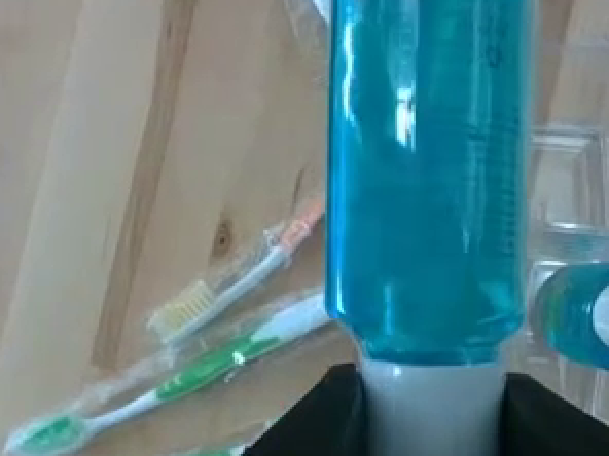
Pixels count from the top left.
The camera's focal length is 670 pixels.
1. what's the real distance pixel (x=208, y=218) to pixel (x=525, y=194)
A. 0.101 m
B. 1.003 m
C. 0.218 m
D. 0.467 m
C. 0.218 m
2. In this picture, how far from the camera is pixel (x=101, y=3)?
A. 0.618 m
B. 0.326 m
B. 0.326 m
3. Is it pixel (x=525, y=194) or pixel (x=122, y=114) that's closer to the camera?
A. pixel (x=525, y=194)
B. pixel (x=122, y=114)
A. pixel (x=525, y=194)
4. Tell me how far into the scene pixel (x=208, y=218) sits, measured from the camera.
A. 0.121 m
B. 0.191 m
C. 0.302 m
C. 0.302 m
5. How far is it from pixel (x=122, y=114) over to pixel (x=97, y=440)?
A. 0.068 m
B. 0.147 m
B. 0.147 m
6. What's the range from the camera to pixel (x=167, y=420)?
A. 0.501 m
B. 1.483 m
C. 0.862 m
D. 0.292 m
D. 0.292 m
